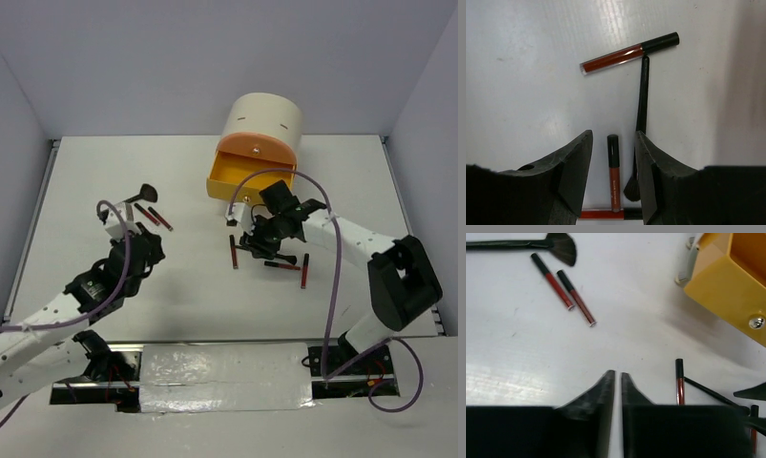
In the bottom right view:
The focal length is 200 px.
Q1. Identify whether the black fan brush at (560, 247) is left or right of the gripper in the image.
A1. left

Q2. Tell me the distance from the camera to the black fan brush at (560, 247). (in inches) Roughly is fine. Digits only.
A2. 13

